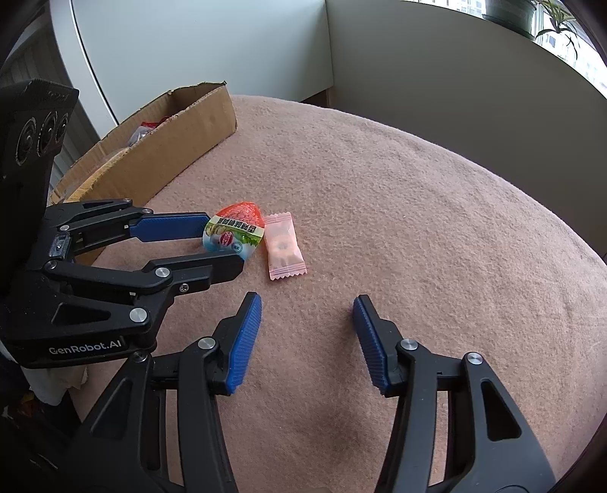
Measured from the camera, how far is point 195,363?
6.4 cm

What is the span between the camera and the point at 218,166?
0.700 ft

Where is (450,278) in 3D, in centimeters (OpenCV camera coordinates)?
(9.0, 2.4, 12.2)

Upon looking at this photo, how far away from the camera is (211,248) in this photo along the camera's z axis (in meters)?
0.140

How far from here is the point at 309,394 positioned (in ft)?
0.319

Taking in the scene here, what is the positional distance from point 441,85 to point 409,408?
2.165 ft

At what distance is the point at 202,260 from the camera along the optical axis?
4.29 inches

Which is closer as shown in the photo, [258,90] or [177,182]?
[177,182]

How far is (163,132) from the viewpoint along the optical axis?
0.571ft

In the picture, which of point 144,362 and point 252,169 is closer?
point 144,362

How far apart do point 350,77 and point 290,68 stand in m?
0.209

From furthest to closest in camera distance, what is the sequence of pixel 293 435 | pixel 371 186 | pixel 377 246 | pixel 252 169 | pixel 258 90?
pixel 258 90 > pixel 252 169 > pixel 371 186 > pixel 377 246 > pixel 293 435

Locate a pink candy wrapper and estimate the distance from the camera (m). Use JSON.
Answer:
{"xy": [285, 245], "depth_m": 0.147}

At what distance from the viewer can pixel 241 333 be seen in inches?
3.36

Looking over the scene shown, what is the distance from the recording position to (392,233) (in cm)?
14.6

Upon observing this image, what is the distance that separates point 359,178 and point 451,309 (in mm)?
119

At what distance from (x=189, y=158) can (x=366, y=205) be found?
188mm

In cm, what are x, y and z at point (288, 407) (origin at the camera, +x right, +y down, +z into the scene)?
(-0.8, 8.3, 9.4)
